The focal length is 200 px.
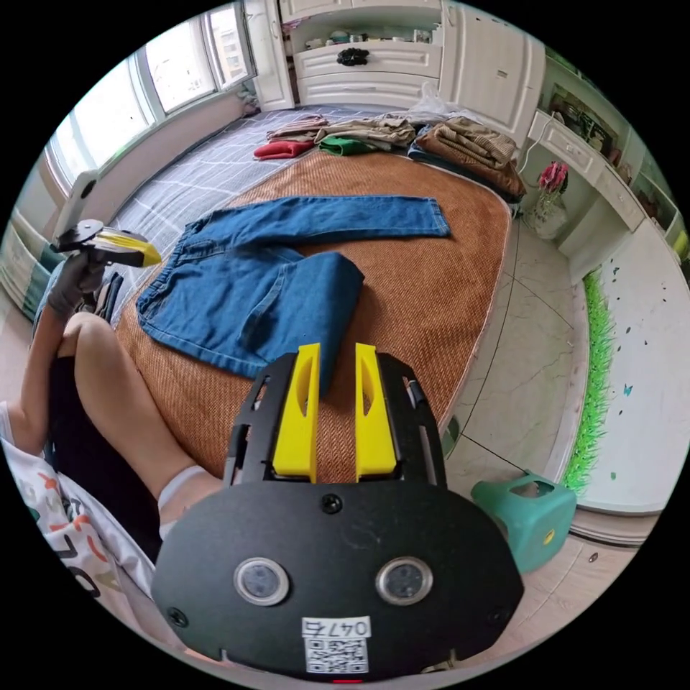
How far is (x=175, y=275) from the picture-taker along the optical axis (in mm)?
319

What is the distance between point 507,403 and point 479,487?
38.8 centimetres

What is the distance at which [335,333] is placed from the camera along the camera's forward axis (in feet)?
0.794

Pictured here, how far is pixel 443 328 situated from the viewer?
0.877 ft

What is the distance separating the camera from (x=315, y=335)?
23.9 cm

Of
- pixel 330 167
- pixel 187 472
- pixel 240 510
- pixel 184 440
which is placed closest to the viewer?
pixel 240 510

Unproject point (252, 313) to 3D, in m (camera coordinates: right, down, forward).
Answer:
(-0.138, -0.052, 0.274)

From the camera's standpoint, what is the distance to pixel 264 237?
0.308m

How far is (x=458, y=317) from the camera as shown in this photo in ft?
0.898

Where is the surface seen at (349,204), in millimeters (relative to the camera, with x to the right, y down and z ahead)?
(7, -311, 371)

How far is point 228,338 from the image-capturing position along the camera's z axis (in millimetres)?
268

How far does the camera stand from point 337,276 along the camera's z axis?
9.87 inches

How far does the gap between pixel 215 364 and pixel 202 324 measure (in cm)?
8.2

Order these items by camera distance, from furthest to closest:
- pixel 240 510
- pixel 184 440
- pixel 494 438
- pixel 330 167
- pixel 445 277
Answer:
pixel 494 438, pixel 330 167, pixel 445 277, pixel 184 440, pixel 240 510

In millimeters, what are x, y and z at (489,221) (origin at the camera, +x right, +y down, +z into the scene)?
(359, -317, 368)

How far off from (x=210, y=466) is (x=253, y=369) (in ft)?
0.507

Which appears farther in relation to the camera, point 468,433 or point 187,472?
point 468,433

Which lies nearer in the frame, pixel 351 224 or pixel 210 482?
pixel 210 482

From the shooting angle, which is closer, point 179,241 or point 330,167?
point 179,241

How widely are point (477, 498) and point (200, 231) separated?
1.263 metres

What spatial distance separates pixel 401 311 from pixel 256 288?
230 millimetres

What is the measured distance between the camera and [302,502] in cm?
4.4

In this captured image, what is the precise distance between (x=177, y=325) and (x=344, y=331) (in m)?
0.300
